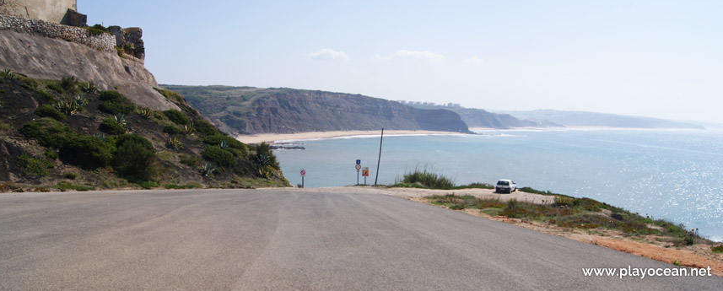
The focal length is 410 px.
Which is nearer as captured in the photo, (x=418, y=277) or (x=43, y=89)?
(x=418, y=277)

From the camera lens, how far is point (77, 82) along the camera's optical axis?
1161 inches

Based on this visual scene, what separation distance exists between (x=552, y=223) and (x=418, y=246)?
8447 millimetres

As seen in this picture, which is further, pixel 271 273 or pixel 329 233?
pixel 329 233

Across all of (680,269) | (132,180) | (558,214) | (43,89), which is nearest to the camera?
(680,269)

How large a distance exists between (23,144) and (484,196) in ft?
90.6

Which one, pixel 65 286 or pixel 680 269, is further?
pixel 680 269

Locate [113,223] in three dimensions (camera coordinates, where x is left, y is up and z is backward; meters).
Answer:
(5.42, -1.70, -9.08)

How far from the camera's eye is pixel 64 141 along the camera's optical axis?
66.4 ft

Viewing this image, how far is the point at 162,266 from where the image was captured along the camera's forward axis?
597 cm

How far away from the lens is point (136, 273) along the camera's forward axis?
5.59 metres

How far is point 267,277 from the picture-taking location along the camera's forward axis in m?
5.67

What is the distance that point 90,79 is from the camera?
31872 mm

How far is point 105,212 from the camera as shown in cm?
1064

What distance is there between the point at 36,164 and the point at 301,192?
13080 millimetres

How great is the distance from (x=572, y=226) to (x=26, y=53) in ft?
115

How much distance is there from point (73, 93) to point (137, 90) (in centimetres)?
660

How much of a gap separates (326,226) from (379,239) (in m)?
2.01

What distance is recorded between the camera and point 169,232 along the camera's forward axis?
848 cm

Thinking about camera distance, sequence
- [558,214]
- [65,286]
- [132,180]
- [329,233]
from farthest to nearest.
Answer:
[132,180]
[558,214]
[329,233]
[65,286]

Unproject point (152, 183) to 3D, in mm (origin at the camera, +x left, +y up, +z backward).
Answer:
(10990, -1997, -21816)

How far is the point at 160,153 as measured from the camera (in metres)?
26.4

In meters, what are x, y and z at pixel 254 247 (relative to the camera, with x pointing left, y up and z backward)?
(1.94, -1.85, -7.51)
